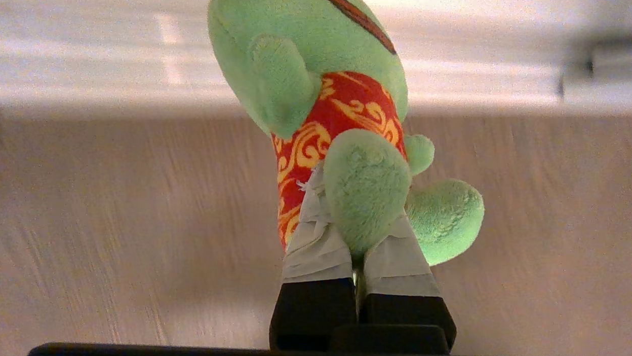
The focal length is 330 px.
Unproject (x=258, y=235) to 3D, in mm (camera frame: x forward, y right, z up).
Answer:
(475, -84, -82)

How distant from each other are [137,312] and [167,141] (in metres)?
0.234

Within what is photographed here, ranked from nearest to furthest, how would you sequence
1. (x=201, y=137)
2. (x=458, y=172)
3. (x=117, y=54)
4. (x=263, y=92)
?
(x=263, y=92) < (x=117, y=54) < (x=201, y=137) < (x=458, y=172)

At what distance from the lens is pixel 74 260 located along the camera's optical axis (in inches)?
15.88

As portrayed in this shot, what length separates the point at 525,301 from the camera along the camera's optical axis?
0.681 m

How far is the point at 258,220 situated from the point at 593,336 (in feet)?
2.741

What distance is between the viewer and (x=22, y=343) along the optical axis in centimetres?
39.9

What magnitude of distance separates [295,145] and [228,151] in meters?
0.315

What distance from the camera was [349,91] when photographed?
143mm

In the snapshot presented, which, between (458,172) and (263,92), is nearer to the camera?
(263,92)

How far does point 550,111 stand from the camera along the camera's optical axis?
1.996 ft

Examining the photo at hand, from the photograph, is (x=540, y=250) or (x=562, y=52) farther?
(x=540, y=250)

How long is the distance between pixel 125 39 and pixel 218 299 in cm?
35.0

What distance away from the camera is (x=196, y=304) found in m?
0.464

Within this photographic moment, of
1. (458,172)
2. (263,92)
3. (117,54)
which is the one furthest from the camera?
(458,172)

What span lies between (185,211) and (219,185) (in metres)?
0.055

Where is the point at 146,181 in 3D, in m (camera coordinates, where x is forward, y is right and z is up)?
(0.415, -0.214, -0.005)

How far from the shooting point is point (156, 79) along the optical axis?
1.119 feet

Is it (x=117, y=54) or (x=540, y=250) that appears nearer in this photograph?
(x=117, y=54)

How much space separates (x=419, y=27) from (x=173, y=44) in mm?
291

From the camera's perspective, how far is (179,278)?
44.9 centimetres

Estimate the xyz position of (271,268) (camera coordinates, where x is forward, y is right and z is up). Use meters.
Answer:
(0.491, -0.067, -0.135)

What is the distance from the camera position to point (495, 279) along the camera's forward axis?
2.119 feet
